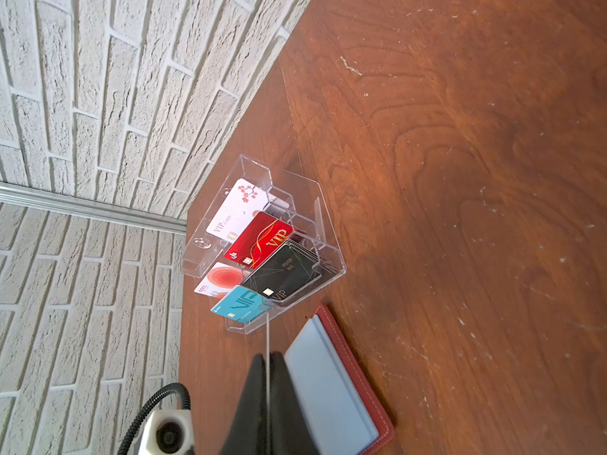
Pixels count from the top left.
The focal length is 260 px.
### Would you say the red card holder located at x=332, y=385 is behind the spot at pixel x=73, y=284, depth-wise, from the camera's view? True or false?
false

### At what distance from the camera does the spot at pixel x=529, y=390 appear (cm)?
15cm

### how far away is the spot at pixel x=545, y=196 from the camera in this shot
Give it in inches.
6in

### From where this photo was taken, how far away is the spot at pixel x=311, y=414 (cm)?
23cm

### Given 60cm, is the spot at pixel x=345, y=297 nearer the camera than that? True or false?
true

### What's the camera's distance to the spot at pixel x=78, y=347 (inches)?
21in

